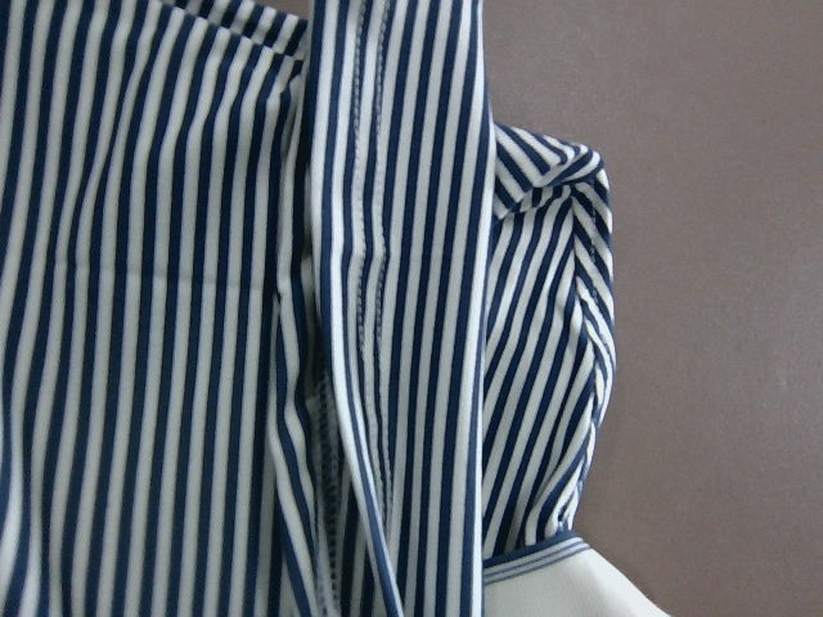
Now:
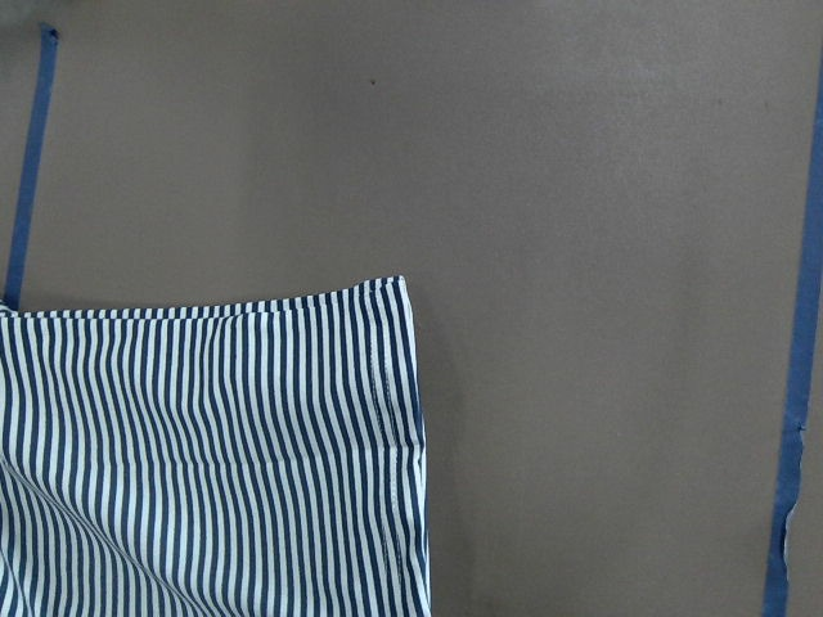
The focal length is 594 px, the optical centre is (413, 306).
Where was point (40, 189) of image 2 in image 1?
out of view
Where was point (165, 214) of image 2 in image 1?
out of view
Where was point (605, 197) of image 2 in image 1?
out of view
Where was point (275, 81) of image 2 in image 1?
out of view
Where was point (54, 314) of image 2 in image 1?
out of view
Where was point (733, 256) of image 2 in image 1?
out of view
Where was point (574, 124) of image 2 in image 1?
out of view
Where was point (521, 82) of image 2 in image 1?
out of view
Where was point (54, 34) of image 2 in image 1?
out of view
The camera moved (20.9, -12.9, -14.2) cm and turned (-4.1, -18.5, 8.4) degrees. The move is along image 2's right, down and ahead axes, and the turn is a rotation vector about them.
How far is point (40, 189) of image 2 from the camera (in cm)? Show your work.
Same point in image 1: out of view, so can't triangulate
Depth by eye ≈ 32.7 cm
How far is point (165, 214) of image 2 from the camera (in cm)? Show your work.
Same point in image 1: out of view, so can't triangulate
Depth by eye ≈ 31.7 cm
